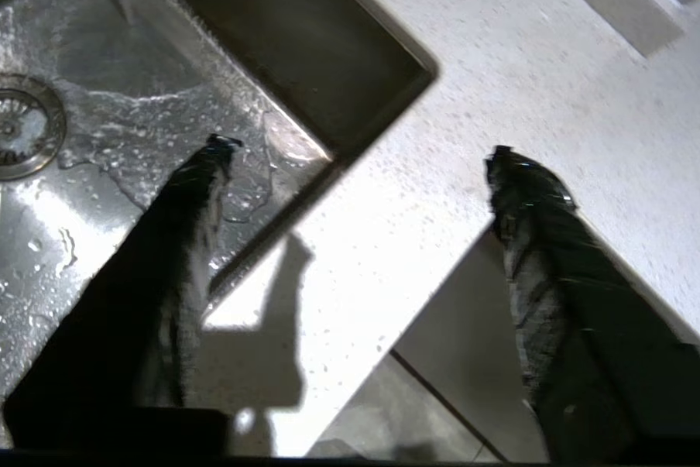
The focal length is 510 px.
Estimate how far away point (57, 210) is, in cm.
50.5
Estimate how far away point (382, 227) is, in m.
0.351
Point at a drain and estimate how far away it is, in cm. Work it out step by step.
Pixel: (0, 130)
Edge pixels: (1, 74), (1, 180)
Size in the image = 180 - 74 = 106 px
Real size ≈ 11.2 cm
Depth = focal length * real size / size in the image = 510 * 11.2 / 106 = 53.9 cm
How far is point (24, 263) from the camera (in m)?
0.484
